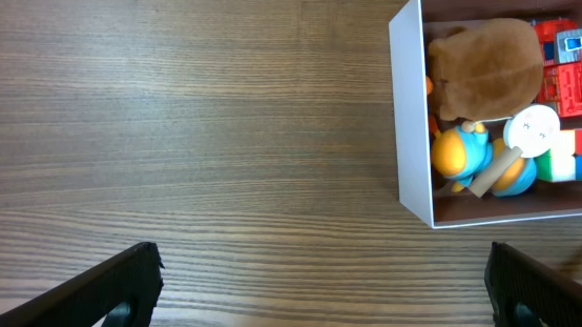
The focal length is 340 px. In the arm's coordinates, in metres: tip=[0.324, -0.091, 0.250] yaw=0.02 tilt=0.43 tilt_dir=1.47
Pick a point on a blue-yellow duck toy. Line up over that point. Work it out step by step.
Blue-yellow duck toy: at (463, 151)
Where the gripper would land: (310, 163)
Error right in the picture ≈ 0.140 m
Error up in the picture ≈ 0.016 m
Picture right, in the arm's axes = (cos(yaw), sin(yaw)) = (cos(0.02), sin(0.02)) = (1.000, 0.020)
Picture up, in the arm's axes = (-sin(yaw), cos(yaw)) = (-0.020, 1.000)
Move = error right × picture right + error up × picture up = 0.140 × (1.000, 0.020) + 0.016 × (-0.020, 1.000) = (0.140, 0.019) m
Target = tip + move = (0.324, -0.091) + (0.140, 0.019) = (0.464, -0.072) m
Distance to move = √(0.140² + 0.019²) = 0.141 m
Already lined up (within 0.02 m)? 0.141 ≥ 0.02, so no
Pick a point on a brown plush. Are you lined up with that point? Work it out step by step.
Brown plush: at (486, 63)
Where the gripper would land: (310, 163)
Error right in the picture ≈ 0.147 m
Error up in the picture ≈ 0.093 m
Picture right, in the arm's axes = (cos(yaw), sin(yaw)) = (cos(0.02), sin(0.02)) = (1.000, 0.020)
Picture up, in the arm's axes = (-sin(yaw), cos(yaw)) = (-0.020, 1.000)
Move = error right × picture right + error up × picture up = 0.147 × (1.000, 0.020) + 0.093 × (-0.020, 1.000) = (0.145, 0.096) m
Target = tip + move = (0.324, -0.091) + (0.145, 0.096) = (0.469, 0.005) m
Distance to move = √(0.145² + 0.096²) = 0.174 m
Lined up (within 0.02 m)? 0.174 ≥ 0.02, so no
